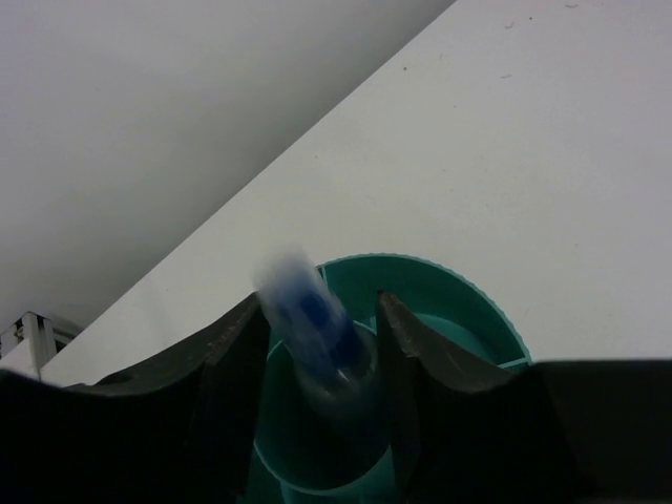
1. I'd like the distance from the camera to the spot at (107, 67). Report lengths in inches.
about 16 in
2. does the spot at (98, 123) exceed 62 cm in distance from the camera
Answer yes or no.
no
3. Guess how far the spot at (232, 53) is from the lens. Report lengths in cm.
about 45 cm
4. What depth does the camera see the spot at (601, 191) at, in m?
about 0.28 m
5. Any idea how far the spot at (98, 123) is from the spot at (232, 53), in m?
about 0.16 m
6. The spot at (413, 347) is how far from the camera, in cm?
about 9 cm
